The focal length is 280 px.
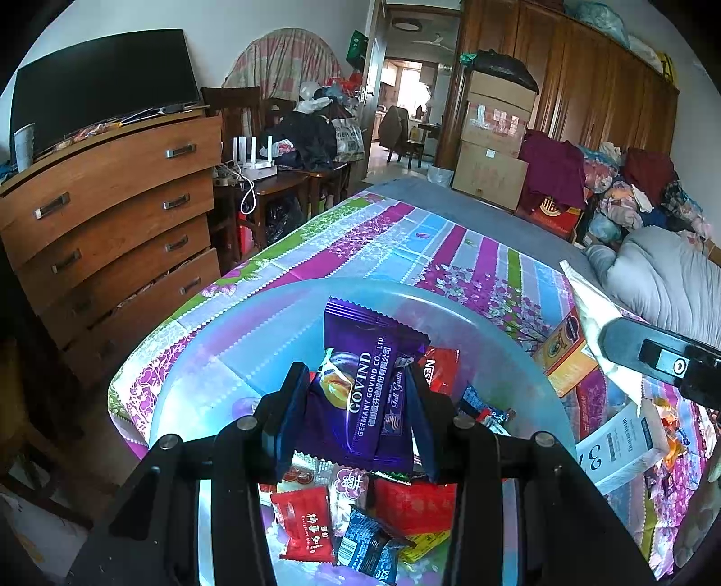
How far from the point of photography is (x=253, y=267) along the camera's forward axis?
0.50 metres

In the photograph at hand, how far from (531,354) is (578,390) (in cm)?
12.6

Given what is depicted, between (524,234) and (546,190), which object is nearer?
(524,234)

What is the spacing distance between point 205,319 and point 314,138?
1.50m

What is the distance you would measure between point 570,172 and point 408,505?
5.954 feet

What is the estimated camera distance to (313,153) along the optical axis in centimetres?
145.8

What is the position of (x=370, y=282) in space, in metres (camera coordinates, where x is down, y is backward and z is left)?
(-0.020, -0.320, -0.012)

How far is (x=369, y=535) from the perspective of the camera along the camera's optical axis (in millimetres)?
155

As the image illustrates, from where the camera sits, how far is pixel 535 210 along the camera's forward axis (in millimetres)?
1418

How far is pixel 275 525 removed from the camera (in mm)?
181

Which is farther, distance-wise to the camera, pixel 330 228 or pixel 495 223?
pixel 495 223

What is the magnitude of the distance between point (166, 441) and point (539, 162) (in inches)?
72.66

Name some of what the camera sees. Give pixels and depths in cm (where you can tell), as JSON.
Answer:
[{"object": "dark screen", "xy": [104, 86]}, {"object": "flat red packet", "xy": [412, 501], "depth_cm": 20.0}, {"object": "dark blue packet", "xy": [370, 546]}, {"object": "purple GOVIND packet", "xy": [365, 383], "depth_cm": 10.9}, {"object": "white box", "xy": [627, 446]}, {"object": "pale blue plastic bowl", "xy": [253, 325]}]

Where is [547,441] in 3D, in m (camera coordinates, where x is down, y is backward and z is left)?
(0.043, -0.061, -0.057)

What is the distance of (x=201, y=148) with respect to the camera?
69.1 centimetres

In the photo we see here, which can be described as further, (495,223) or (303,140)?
(303,140)

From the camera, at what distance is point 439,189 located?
3.888 feet

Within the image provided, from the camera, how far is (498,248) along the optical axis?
78.6 cm
